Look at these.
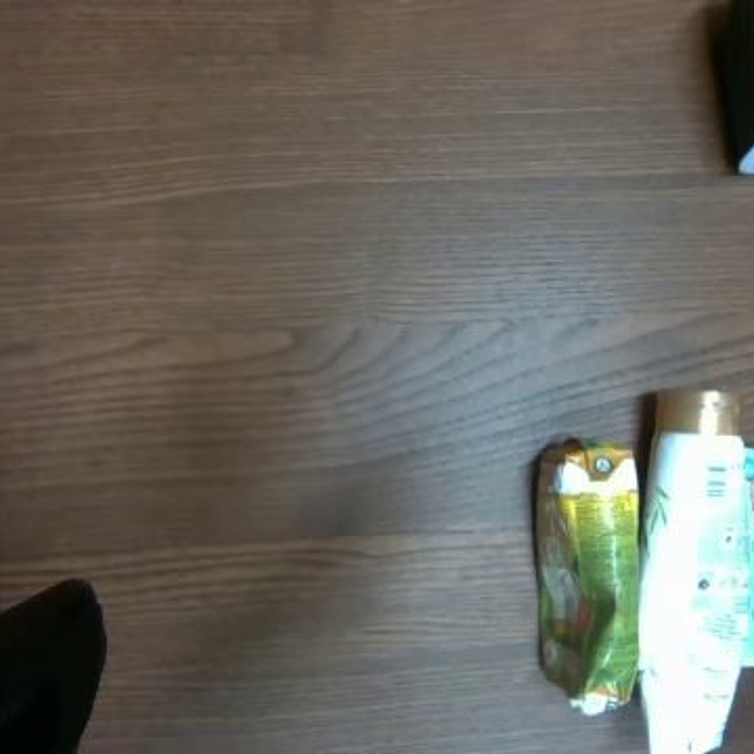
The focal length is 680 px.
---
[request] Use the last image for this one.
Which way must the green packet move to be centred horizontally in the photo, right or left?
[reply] left
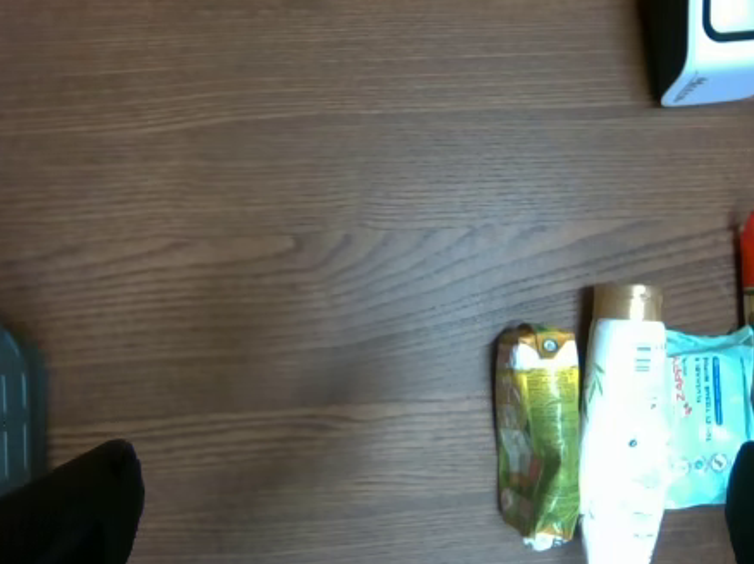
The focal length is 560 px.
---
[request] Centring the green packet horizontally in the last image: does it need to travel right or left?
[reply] left
